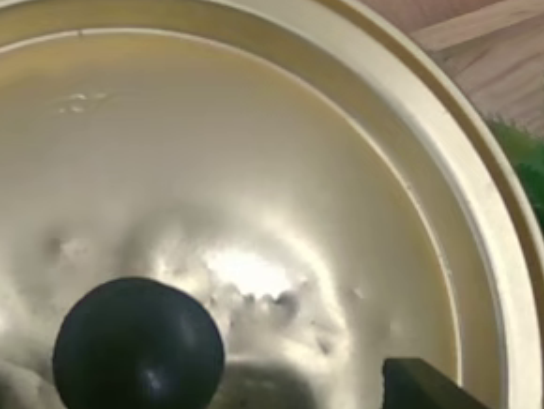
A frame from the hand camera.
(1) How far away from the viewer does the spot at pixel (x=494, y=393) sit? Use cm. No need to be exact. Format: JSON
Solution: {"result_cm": 15}
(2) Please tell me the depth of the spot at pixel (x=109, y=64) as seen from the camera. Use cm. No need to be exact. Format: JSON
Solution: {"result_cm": 14}
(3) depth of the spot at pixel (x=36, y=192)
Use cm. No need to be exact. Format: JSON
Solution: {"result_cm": 14}
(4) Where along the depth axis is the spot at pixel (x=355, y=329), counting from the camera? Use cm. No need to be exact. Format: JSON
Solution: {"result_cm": 14}
